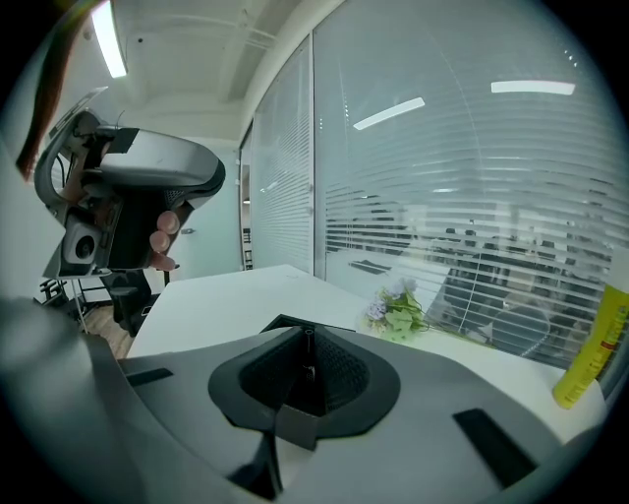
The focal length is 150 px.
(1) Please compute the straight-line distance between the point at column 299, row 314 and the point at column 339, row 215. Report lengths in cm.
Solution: 35.0 centimeters.
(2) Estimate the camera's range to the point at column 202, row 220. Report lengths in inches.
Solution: 73.0 inches.
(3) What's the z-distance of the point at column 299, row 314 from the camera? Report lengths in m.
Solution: 0.372 meters.
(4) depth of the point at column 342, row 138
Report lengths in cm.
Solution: 44.7 centimeters.
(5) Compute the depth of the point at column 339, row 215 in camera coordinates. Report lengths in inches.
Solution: 20.1 inches.
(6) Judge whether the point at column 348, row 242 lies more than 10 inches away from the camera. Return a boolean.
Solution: True
